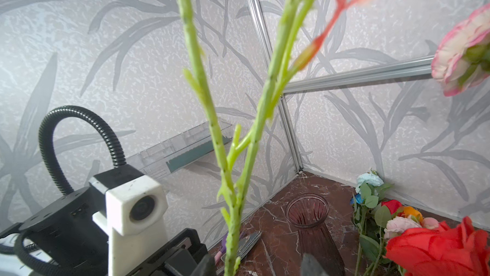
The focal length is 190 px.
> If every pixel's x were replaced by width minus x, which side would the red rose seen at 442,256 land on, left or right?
Left
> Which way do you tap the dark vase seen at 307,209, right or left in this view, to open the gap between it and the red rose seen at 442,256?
Left
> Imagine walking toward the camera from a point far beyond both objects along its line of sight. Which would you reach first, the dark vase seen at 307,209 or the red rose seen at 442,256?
The dark vase
